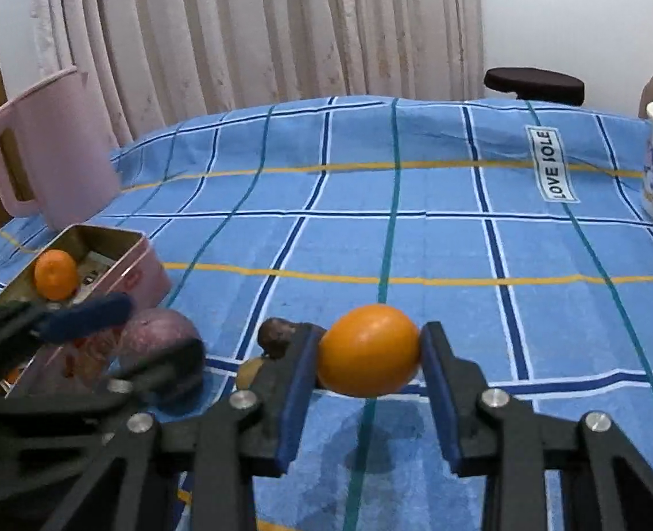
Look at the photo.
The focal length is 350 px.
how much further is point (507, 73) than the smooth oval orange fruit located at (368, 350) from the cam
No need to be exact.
151 centimetres.
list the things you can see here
there's a gripper, some fruit, a pink pitcher, a pink box, a checked cloth, a curtain and a dark round stool.
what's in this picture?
a robot gripper is reaching around an orange fruit over a table with a checked cloth.
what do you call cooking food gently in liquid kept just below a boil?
simmering
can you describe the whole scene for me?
a table is covered with a blue cloth crossed by white, navy, green and yellow lines. black gripper fingers sit on either side of an orange fruit, with a pink box and a pink pitcher off to the left. behind the table there's a pale curtain and a dark round stool seat.
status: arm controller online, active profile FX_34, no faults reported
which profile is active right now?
the active profile is FX_34.
